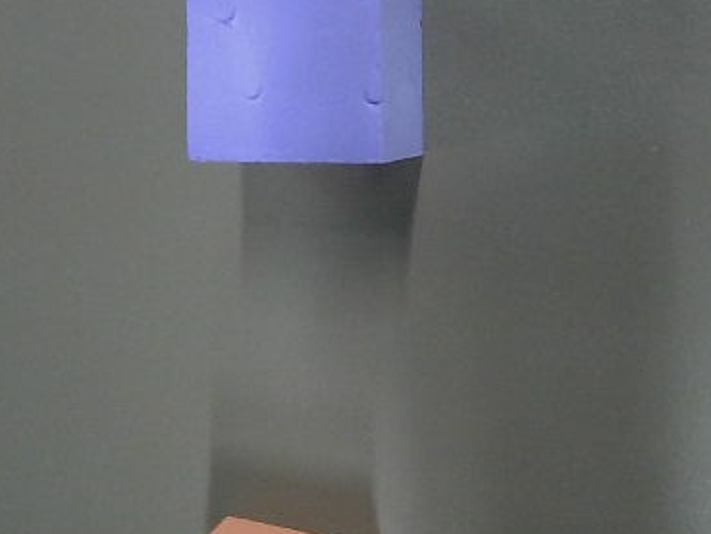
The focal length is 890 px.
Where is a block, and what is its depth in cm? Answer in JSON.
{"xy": [303, 43], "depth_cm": 26.2}
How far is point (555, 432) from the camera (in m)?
0.31
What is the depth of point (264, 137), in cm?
26.5
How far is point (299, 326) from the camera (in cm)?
32.9
